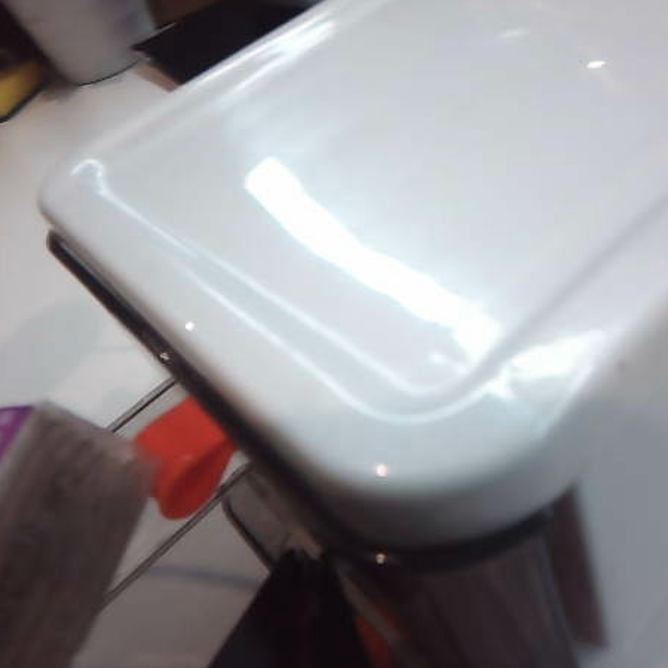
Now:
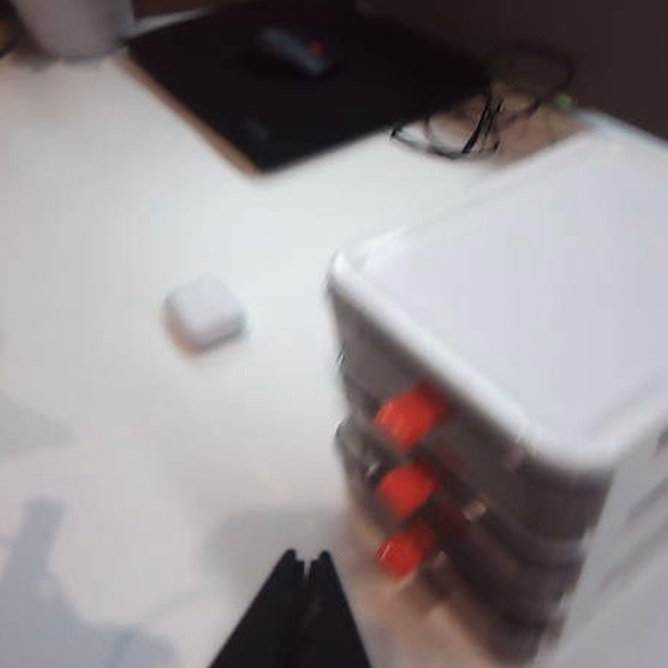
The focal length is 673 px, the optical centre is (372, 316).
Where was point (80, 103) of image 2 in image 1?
[99, 116]
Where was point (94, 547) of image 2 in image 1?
hidden
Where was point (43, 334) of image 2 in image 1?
[23, 357]
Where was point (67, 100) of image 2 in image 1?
[87, 117]
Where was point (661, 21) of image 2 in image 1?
out of view
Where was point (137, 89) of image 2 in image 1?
[154, 89]
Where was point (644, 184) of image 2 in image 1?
out of view
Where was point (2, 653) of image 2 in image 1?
out of view
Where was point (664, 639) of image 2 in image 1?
out of view
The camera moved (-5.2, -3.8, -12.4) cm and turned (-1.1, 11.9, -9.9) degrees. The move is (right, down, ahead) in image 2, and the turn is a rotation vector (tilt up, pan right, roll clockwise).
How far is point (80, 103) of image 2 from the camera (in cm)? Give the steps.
Match in image 1: (99, 116)
Lens distortion: small
Without the rotation = (99, 116) rotated by (1.1, -11.9, 9.9) degrees = (-37, 16)
Shift in x = -37 - 80 = -117 px
Pixels from centre = -37 - 372 = -409 px
Depth = (focal length · move right - pixels from centre · move ahead) / shift = (673 · (-5.2) - (-409) · (-12.4)) / (-117) = (-3499.6 - 5071.6) / (-117) = -8571.2 / (-117) = 73.3 cm
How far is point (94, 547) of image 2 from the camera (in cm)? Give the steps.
Match in image 1: hidden, so can't triangulate
Depth by eye ≈ 34.7 cm
